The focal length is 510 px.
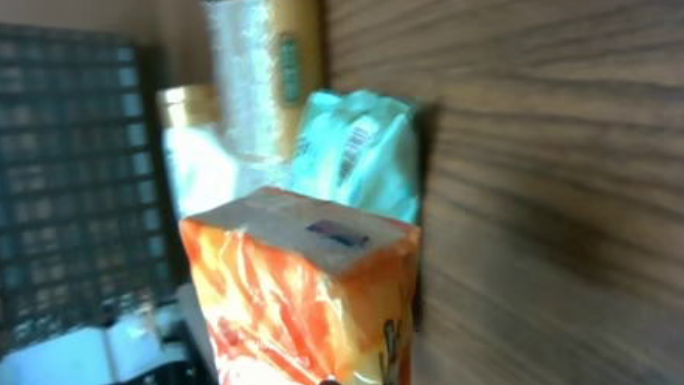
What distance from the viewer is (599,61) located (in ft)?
0.395

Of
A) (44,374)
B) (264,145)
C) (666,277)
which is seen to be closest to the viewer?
(666,277)

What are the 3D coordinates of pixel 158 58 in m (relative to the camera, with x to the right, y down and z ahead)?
(-0.233, -0.170, 0.663)

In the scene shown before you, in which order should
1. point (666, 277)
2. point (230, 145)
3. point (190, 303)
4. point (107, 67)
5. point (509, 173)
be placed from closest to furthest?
point (666, 277) < point (509, 173) < point (230, 145) < point (107, 67) < point (190, 303)

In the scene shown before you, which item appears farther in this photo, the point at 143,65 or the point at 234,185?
the point at 143,65

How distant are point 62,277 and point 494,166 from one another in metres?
0.609

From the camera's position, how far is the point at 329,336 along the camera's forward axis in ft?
0.282

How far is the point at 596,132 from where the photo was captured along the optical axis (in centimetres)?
12.3

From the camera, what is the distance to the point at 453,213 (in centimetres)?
17.7

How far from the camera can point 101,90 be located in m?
0.617

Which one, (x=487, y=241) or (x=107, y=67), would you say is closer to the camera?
(x=487, y=241)

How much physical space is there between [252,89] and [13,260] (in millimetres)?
485

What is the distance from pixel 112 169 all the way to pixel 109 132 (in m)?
0.045

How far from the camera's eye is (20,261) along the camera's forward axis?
0.586 m

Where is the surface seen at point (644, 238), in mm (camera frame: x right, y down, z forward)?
(71, 11, 114)

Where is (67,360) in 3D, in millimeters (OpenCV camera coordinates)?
(-2142, 1319, 3919)

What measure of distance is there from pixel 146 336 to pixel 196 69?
4.418 meters

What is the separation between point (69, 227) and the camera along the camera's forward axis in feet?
2.004

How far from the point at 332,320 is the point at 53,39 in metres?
0.633

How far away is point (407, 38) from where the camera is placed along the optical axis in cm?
18.9

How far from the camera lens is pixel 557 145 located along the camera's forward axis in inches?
5.27

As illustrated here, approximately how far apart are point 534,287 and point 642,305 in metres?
0.034
